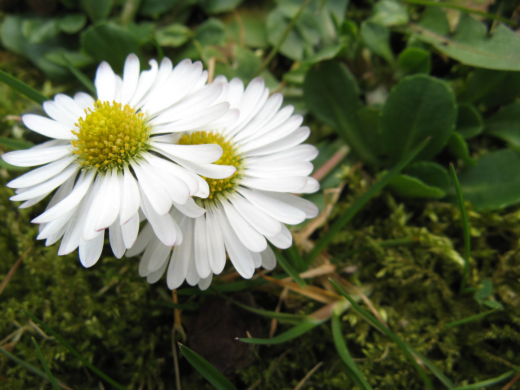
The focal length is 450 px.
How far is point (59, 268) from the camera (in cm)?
6.3
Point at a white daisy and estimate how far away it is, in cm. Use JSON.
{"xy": [241, 194], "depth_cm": 5.4}
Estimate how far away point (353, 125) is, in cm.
7.3
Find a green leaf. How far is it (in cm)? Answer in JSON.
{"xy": [361, 204], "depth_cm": 5.9}
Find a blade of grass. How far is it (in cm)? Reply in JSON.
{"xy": [464, 226], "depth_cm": 5.5}
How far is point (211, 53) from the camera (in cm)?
7.6
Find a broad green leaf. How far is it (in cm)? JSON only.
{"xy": [336, 103], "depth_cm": 7.2}
